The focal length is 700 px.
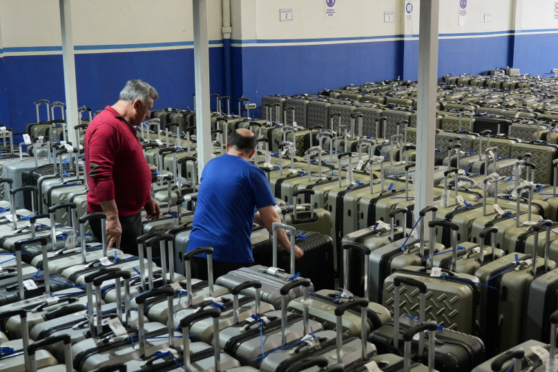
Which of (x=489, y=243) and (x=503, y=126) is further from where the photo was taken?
(x=503, y=126)

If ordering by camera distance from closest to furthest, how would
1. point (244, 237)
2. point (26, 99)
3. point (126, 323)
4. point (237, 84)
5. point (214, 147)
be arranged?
point (126, 323), point (244, 237), point (214, 147), point (26, 99), point (237, 84)

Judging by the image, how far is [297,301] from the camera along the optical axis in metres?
3.64

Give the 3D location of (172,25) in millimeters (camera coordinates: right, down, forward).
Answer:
(-1821, -2761, 12253)

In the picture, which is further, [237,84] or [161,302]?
[237,84]

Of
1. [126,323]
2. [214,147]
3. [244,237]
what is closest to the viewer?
[126,323]

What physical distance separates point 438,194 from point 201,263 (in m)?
2.21

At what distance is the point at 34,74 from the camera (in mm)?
10692

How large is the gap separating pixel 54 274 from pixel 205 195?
99 centimetres

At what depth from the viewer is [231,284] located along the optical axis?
3985 millimetres

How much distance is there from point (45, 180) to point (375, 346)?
415 centimetres

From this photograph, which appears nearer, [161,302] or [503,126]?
[161,302]

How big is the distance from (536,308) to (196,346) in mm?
2114

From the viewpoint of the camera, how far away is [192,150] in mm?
7893

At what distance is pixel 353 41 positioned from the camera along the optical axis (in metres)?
14.9

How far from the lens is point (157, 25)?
12069 millimetres

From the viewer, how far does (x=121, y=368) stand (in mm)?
2360

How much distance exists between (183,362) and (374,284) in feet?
6.26

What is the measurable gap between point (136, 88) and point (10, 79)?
20.5 ft

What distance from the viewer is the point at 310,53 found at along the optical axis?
14.1m

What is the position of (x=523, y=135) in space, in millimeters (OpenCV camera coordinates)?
(3139, -649, 8908)

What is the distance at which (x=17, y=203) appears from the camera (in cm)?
680

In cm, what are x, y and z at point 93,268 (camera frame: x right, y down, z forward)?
(-103, 46, 399)
